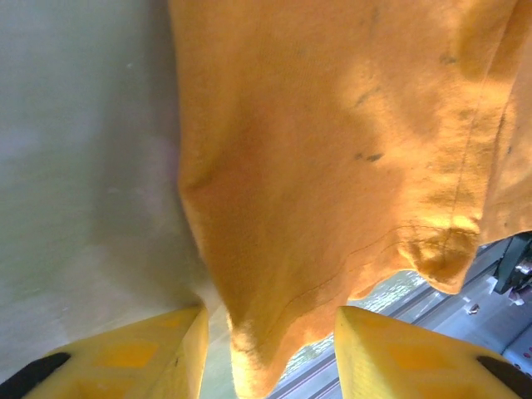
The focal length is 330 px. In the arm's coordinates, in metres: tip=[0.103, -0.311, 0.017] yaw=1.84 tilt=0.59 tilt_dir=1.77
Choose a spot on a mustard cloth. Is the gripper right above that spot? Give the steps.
Mustard cloth: pixel (357, 140)
Where the gripper would land: (269, 301)
Offset right in the image ~ 0.029 m
Offset up in the image ~ 0.042 m
Image right, in the arm's axes = (cos(yaw), sin(yaw)) = (cos(1.84), sin(1.84)) = (-0.266, 0.964)
Image up, in the arm's axes = (-sin(yaw), cos(yaw)) = (-0.964, -0.266)
Move = offset right * image right + offset up * image up = 0.029 * (-0.266, 0.964) + 0.042 * (-0.964, -0.266) = (-0.048, 0.017) m
Target = tip + move = (0.103, -0.311) + (-0.048, 0.017) = (0.055, -0.294) m
Length of the move = sqrt((-0.048)**2 + 0.017**2) = 0.051 m
Lined up (within 0.02 m)? 0.051 >= 0.02, so no
